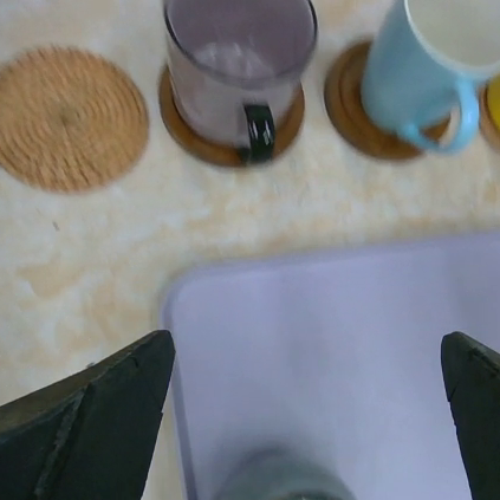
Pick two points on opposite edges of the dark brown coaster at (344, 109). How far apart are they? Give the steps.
Physical size ~ 9.2 cm
Opposite edges: (339, 57), (387, 158)
Size in pixels = sqrt((387 - 339)**2 + (158 - 57)**2) = 112 px
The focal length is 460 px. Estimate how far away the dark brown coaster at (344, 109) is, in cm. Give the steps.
Distance from the camera = focal length * physical size / size in pixels = 460 * 9.2 / 112 = 37.8 cm
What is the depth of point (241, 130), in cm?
30.5
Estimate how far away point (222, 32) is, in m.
0.32
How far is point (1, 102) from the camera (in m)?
0.31
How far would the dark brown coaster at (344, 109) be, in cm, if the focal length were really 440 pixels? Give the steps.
Distance from the camera = focal length * physical size / size in pixels = 440 * 9.2 / 112 = 36.1 cm
